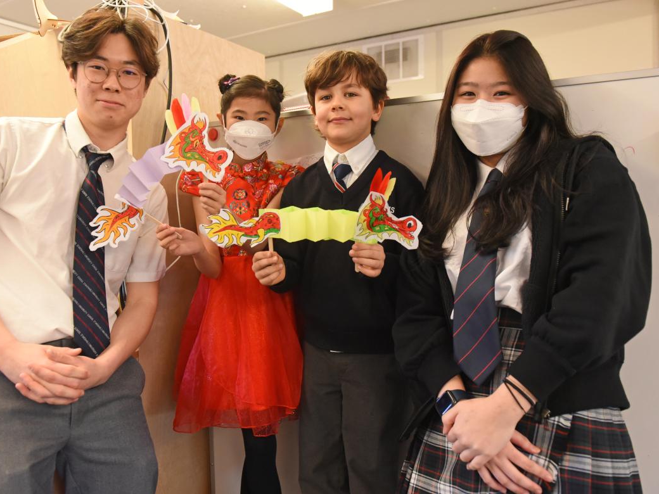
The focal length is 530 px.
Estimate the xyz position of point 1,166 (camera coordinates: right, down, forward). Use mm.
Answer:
(-806, -199, 1255)

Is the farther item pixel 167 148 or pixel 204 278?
pixel 204 278

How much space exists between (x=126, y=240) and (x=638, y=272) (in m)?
1.22

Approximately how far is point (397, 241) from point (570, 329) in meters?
0.50

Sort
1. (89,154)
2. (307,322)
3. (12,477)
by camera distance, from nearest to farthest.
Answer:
(12,477)
(89,154)
(307,322)

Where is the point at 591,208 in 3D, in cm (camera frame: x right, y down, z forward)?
(54, -8, 112)

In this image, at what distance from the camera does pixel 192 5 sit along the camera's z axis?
4631 millimetres

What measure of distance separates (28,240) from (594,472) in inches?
53.7

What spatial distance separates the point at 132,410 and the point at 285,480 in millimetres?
782

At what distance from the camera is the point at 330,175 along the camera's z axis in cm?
158

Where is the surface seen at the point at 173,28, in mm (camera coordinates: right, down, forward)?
(-579, -809, 1921)

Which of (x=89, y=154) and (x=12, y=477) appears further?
(x=89, y=154)

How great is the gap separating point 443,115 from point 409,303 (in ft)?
1.62

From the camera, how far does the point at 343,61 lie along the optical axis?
1.52 m

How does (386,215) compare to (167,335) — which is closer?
(386,215)

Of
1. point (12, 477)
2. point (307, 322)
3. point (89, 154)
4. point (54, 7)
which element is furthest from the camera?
point (54, 7)

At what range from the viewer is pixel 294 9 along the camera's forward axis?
4.69 m

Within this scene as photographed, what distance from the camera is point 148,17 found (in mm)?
1622

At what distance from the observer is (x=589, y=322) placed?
105 centimetres

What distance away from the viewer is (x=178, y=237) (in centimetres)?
145

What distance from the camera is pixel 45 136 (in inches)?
52.7

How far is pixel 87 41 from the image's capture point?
4.28ft

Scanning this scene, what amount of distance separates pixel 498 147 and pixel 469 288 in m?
0.36
